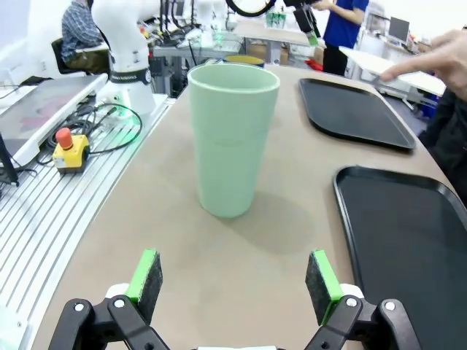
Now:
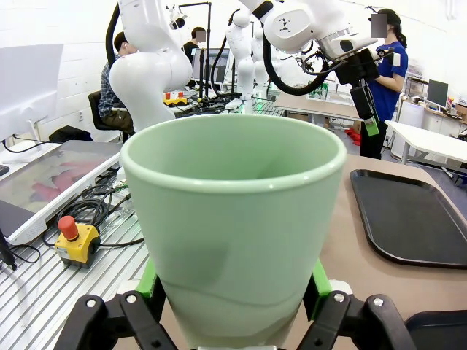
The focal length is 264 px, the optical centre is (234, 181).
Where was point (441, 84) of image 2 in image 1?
[402, 22]
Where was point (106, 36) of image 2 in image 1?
out of view
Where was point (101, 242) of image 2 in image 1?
[91, 151]
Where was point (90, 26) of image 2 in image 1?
out of view
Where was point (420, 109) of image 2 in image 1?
[381, 43]
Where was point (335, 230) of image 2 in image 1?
[283, 115]
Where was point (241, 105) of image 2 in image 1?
[202, 34]
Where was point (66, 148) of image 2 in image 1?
[43, 87]
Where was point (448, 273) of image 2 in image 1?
[380, 149]
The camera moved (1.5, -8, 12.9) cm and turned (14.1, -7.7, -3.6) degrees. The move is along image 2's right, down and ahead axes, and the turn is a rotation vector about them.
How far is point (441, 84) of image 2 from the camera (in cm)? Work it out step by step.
In image 1: (402, 22)
Lens distortion: too large to triangulate
Depth ≈ 270.5 cm
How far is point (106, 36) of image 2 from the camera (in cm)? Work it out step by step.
In image 1: out of view, so can't triangulate
Depth ≈ 57.4 cm
